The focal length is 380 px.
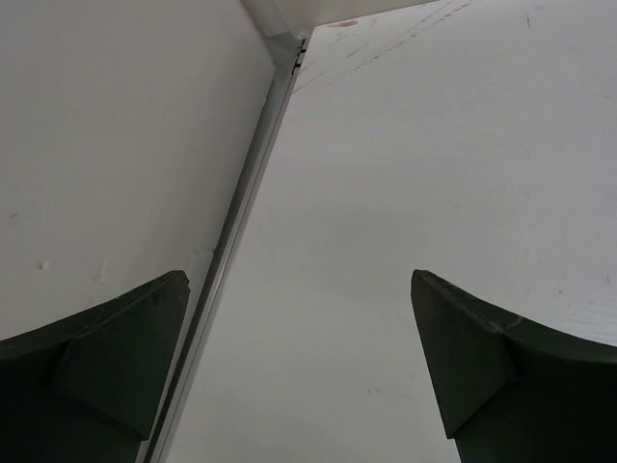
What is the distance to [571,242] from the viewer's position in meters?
0.31

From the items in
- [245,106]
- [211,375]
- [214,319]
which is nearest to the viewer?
[211,375]

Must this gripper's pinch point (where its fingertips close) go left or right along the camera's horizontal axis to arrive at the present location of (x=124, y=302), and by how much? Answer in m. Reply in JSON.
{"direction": "left", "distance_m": 0.048}

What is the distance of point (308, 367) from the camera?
367mm

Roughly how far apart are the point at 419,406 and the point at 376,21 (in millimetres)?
488

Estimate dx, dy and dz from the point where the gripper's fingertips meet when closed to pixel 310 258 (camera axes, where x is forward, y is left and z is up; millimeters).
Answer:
(266, -5, -7)

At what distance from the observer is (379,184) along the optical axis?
41.5cm

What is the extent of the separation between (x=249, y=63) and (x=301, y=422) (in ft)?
1.73

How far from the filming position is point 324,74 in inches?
20.62

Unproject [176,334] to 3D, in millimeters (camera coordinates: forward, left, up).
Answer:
(140, 50, -36)

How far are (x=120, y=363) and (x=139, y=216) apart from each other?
0.38 meters

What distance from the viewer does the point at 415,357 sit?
1.081 ft

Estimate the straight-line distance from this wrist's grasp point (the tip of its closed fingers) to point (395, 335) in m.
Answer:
0.22

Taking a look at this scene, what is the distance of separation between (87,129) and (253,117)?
0.29m

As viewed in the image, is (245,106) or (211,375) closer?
(211,375)

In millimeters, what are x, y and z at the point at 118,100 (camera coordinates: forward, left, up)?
(405, 209, 147)

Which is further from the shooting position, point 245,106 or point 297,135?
point 245,106

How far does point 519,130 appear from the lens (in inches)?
14.57

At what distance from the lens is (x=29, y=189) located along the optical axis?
33.5 centimetres

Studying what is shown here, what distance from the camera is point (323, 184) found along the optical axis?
1.472 feet

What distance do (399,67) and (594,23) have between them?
0.20m

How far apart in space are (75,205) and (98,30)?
0.18 meters

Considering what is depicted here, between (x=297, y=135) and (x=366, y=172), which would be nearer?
(x=366, y=172)

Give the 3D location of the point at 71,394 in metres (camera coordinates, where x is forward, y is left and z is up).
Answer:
(0.081, 0.052, -0.034)

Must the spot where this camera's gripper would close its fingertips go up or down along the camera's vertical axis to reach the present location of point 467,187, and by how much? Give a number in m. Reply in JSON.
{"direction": "up", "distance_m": 0.065}

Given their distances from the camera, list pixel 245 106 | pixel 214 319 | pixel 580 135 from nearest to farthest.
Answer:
1. pixel 580 135
2. pixel 214 319
3. pixel 245 106

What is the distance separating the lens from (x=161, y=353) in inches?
4.95
